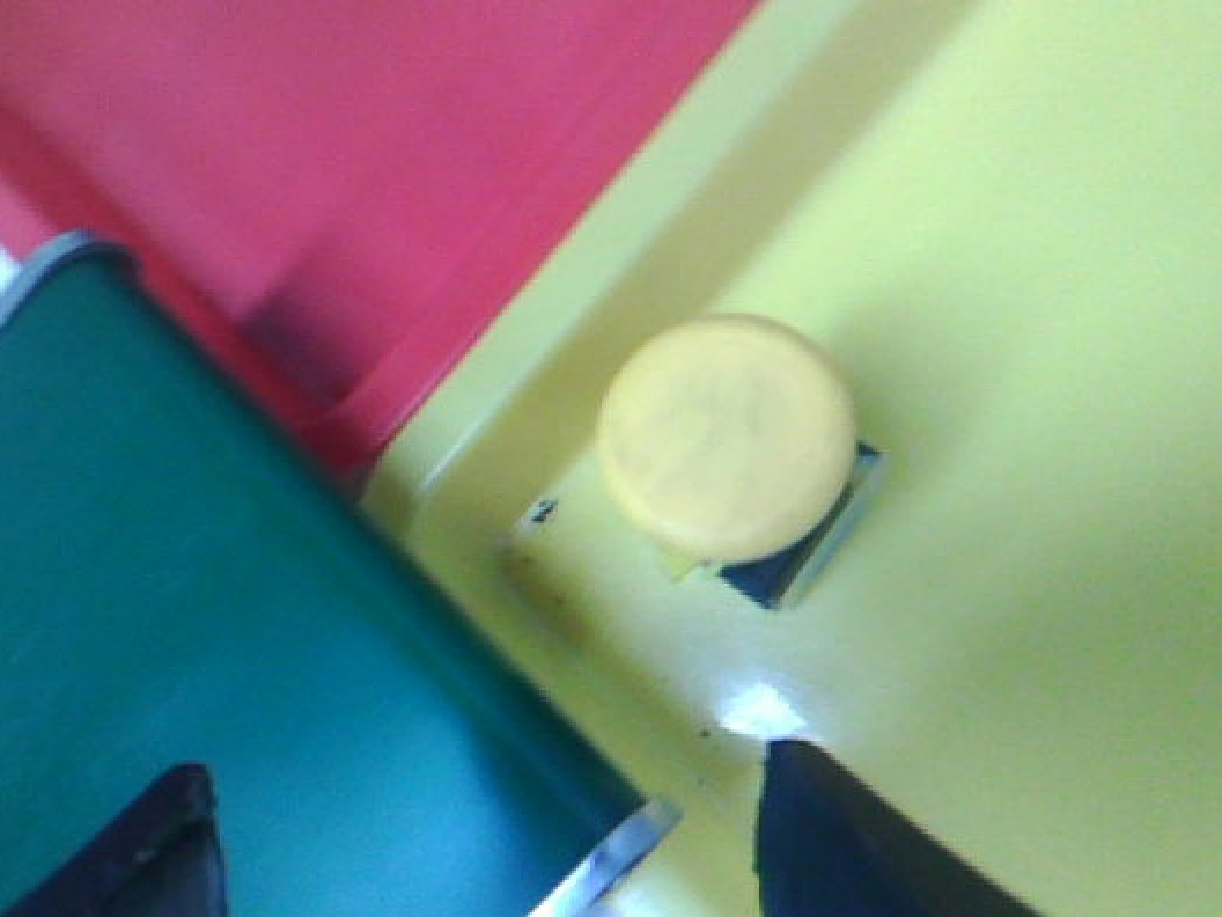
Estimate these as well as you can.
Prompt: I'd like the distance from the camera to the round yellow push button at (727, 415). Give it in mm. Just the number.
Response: 169

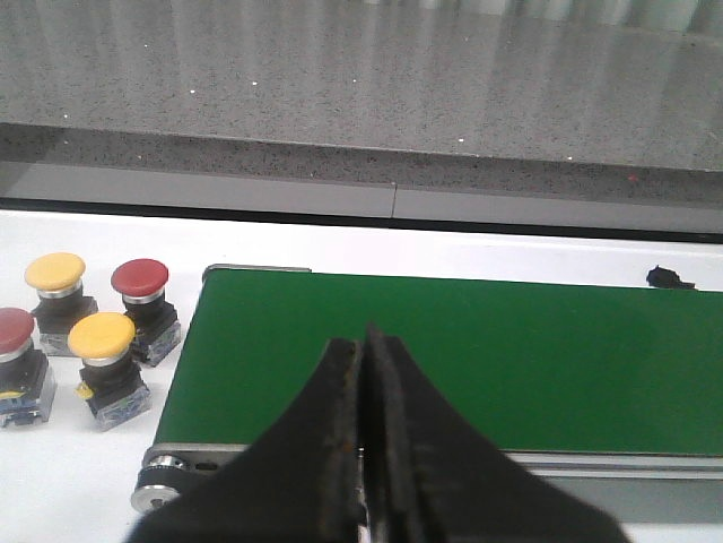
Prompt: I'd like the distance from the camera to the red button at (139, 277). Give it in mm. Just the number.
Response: 392

